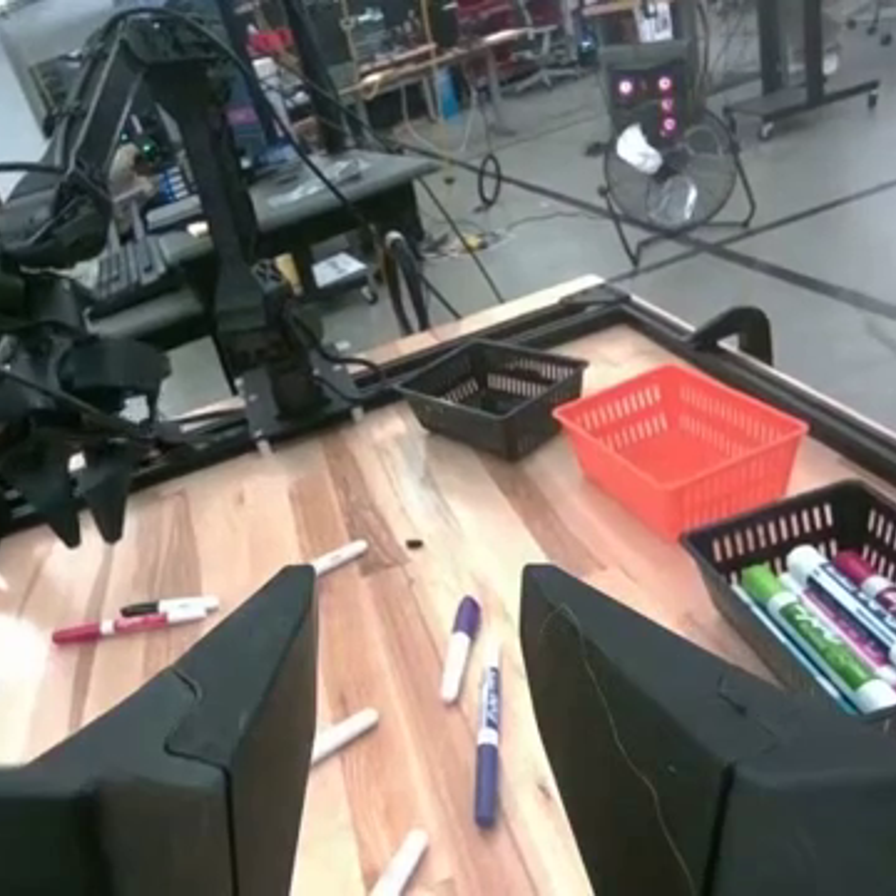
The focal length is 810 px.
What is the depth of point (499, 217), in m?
4.389
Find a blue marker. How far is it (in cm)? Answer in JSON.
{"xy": [484, 810], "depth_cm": 40.7}
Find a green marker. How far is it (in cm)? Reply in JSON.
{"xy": [822, 645], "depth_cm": 40.9}
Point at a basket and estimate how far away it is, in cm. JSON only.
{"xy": [683, 446], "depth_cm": 63.8}
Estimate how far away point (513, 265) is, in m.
3.731
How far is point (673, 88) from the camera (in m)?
3.958
